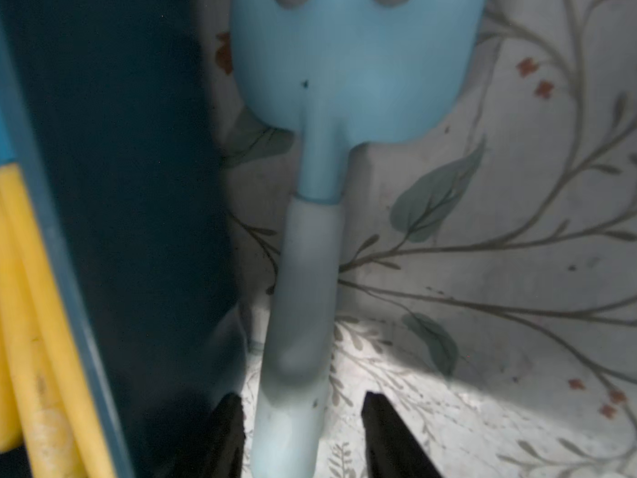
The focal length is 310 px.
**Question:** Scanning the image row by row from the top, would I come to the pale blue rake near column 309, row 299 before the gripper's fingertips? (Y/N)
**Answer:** Y

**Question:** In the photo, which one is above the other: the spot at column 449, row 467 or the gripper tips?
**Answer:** the gripper tips

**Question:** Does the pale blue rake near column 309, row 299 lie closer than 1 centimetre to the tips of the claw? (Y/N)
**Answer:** N

